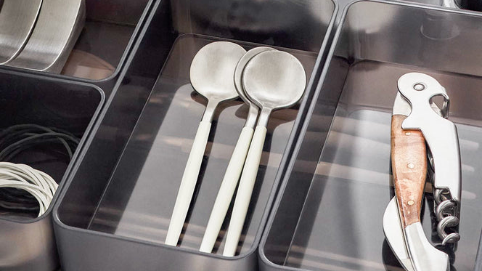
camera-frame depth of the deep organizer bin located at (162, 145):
28.1 inches
